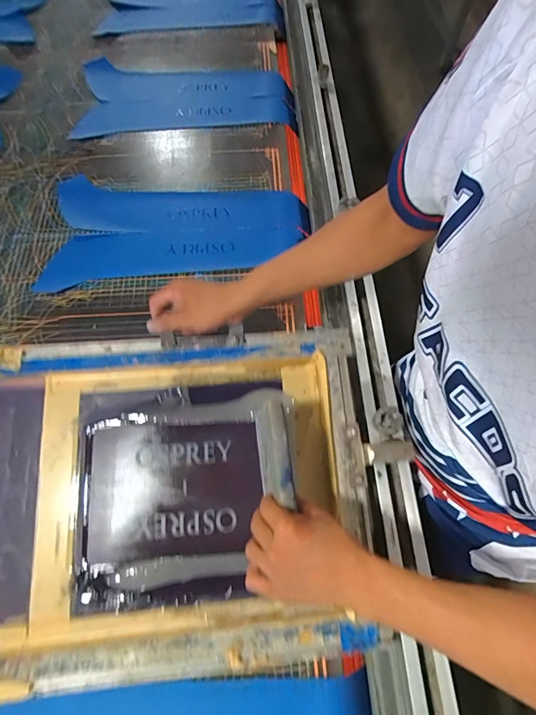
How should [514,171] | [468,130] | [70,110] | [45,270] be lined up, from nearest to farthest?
[514,171] → [468,130] → [45,270] → [70,110]

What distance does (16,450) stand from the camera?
47.3 centimetres

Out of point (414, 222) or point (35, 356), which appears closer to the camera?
point (414, 222)

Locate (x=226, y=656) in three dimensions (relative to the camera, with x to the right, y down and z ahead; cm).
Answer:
(-4.6, 32.9, 41.0)

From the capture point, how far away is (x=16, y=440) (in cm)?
47.6

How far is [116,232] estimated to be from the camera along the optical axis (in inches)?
26.76

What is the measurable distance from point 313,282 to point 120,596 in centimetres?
43.5

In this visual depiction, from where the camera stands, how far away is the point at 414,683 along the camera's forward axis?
40.6 centimetres

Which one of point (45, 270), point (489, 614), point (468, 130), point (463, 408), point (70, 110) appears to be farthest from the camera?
point (70, 110)

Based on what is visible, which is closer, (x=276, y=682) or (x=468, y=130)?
(x=468, y=130)

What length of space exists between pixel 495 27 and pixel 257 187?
1.733ft

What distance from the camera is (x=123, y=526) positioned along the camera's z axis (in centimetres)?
46.1

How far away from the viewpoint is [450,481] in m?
0.446

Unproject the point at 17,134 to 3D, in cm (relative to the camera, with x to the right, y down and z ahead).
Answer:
(-54.1, -48.2, 80.7)

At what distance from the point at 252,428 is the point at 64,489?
24.8 cm

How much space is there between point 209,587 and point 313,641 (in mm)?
133

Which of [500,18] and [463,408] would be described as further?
[463,408]

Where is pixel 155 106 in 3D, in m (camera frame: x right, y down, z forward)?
(-0.236, -0.525, 0.781)

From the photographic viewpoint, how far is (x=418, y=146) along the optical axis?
1.065 feet

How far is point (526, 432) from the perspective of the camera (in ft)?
0.905

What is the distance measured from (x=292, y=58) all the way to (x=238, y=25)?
163 mm

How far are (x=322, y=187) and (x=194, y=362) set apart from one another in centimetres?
44.1

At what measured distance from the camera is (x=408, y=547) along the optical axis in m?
0.469
